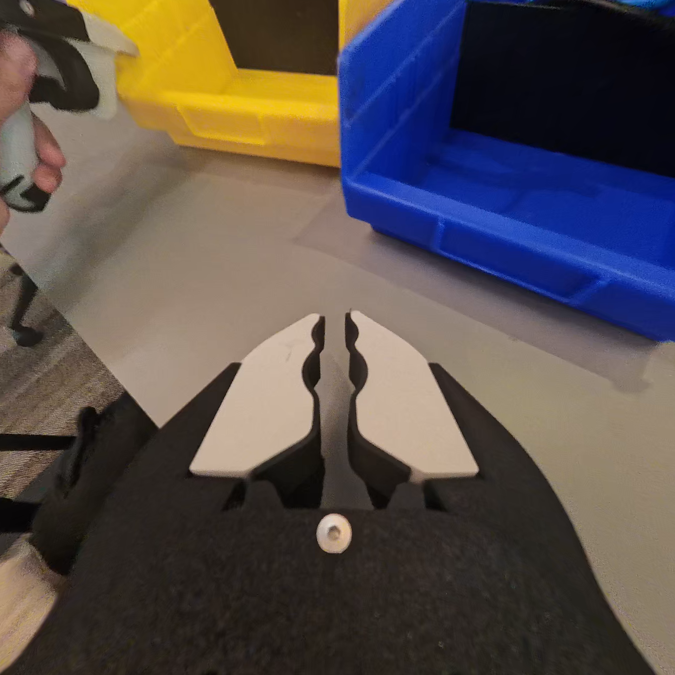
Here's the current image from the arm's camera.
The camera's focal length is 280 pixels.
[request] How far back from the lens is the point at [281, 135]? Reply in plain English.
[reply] The point at [281, 135] is at a depth of 21.6 cm.
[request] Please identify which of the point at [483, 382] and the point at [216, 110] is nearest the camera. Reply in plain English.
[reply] Between the point at [483, 382] and the point at [216, 110], the one that comes first in depth is the point at [483, 382].
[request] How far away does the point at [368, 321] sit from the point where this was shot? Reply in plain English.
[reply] Relative to the camera, the point at [368, 321] sits at a depth of 11.7 cm.
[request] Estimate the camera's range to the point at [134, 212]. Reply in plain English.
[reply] The point at [134, 212] is at a depth of 25.6 cm.
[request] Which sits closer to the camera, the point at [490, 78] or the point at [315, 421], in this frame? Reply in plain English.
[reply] Weighing the point at [490, 78] against the point at [315, 421] for camera distance, the nearer is the point at [315, 421].
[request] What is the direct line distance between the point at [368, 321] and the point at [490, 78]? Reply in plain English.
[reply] Taking depth into account, the point at [368, 321] and the point at [490, 78] are 22.6 cm apart.
